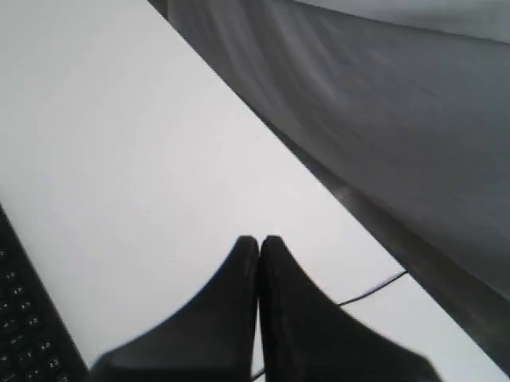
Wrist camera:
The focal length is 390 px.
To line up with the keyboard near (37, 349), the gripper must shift left.
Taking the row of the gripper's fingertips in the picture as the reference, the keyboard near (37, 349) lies below it.
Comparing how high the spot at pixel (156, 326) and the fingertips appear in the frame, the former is lower.
